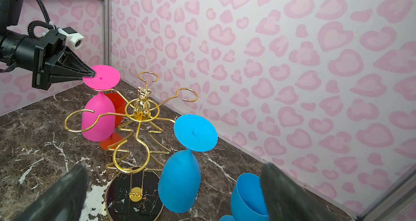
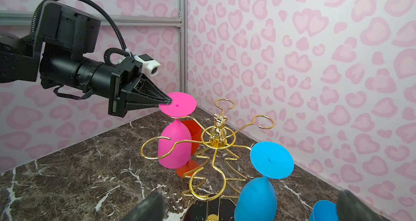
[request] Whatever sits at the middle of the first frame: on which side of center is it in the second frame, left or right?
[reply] right
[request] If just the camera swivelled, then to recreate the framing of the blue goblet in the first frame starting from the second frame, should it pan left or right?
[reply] right
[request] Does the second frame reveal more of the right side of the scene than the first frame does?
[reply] no
